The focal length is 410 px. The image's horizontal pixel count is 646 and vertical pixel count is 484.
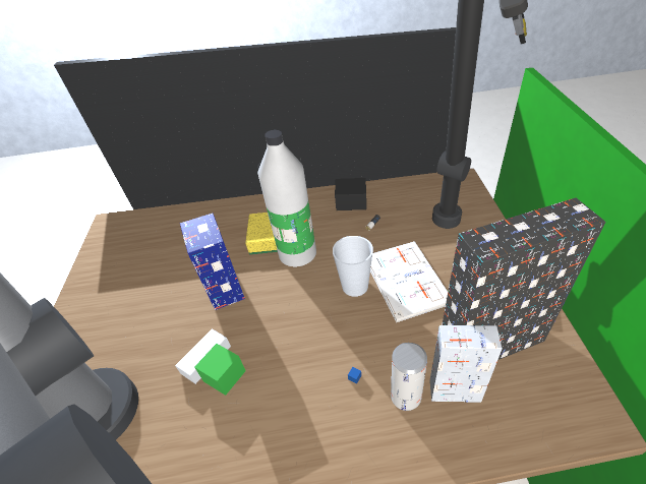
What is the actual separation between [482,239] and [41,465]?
0.481 m

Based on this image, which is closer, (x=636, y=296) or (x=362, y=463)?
(x=362, y=463)

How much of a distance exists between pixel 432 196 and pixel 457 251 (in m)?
0.543

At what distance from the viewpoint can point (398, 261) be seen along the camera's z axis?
35.65 inches

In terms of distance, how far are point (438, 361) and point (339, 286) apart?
1.093 ft

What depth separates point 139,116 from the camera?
1190 mm

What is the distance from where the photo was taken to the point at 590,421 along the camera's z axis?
62.9 cm

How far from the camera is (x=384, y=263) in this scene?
906mm

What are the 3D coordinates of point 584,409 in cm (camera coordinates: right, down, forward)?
(43.7, 27.9, 64.3)

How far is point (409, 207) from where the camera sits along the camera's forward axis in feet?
3.450

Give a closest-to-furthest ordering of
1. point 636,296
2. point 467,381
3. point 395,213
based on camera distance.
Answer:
point 467,381 → point 636,296 → point 395,213

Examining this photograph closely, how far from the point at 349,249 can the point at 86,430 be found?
641mm

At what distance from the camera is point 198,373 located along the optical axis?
0.744 meters

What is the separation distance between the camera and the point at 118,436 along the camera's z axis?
2.326ft

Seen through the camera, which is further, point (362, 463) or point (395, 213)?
point (395, 213)

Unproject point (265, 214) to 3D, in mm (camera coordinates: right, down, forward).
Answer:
(-136, -69, 1028)

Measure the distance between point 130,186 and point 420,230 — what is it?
91.4 centimetres

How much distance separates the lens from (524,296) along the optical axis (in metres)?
0.594

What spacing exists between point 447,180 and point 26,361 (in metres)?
0.793

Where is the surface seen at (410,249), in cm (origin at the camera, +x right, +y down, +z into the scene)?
(20.5, 1.7, 92.8)

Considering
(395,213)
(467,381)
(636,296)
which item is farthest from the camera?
(395,213)

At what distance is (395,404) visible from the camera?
2.239 ft
